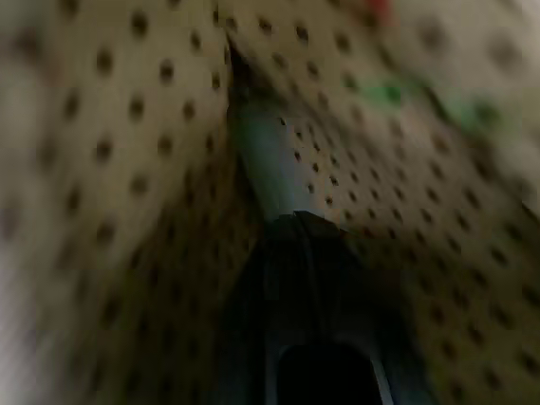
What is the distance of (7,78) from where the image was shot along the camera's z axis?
5.7cm

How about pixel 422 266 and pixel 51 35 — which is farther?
pixel 422 266

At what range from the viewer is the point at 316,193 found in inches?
4.51

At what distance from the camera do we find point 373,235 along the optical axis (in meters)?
0.10

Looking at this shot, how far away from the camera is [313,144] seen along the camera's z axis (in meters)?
0.10

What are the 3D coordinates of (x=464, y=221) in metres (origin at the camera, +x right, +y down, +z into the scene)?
(0.039, 0.004, 0.075)

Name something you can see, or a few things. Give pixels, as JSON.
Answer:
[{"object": "green marker", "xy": [265, 161]}]

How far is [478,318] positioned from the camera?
74 millimetres

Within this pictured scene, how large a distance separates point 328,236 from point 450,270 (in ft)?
0.09

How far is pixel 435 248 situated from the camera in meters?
0.08

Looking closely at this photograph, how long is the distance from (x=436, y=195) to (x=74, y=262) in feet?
0.23

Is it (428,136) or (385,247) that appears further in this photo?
(385,247)

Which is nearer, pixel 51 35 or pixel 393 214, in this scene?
pixel 51 35

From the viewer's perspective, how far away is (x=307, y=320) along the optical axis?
0.06 m

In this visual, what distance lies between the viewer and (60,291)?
0.204 ft

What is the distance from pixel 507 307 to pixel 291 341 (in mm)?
44

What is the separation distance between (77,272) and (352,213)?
2.73 inches

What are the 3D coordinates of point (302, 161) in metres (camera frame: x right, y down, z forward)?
(0.010, -0.012, 0.112)
